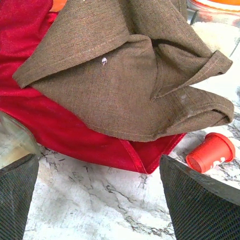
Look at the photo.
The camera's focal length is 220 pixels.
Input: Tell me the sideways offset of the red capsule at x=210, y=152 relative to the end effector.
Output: 12.0 centimeters right
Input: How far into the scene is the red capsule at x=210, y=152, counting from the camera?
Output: approximately 22.1 centimeters
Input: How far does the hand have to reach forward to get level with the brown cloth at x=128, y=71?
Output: approximately 13.4 centimeters
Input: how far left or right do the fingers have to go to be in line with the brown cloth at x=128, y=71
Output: 3.9 centimeters right
